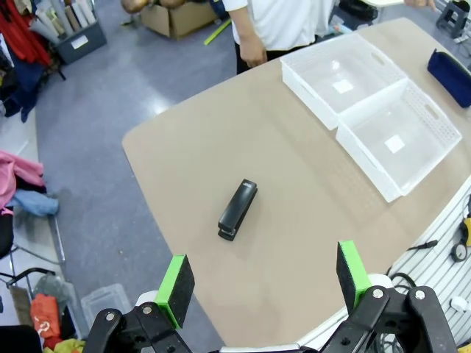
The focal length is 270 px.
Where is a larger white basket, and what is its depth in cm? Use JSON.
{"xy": [339, 73], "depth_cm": 67.4}
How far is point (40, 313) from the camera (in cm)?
104.6
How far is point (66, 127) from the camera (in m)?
1.87
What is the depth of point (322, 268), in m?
0.47
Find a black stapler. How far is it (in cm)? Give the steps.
Pixel: (231, 220)
Endpoints: (222, 237), (250, 180)
Size in the image = sqrt((250 - 222)^2 + (237 - 180)^2) = 64 px
Real size ≈ 11.9 cm
Depth = focal length * real size / size in the image = 270 * 11.9 / 64 = 50.2 cm
